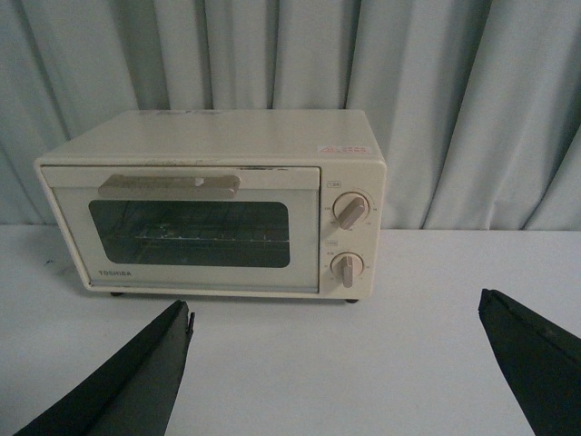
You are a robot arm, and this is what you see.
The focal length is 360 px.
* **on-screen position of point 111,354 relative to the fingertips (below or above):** below
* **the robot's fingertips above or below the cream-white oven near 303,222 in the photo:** below
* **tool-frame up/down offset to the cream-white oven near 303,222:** 4.8 in down
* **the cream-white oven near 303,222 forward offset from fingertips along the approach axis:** 10.1 in
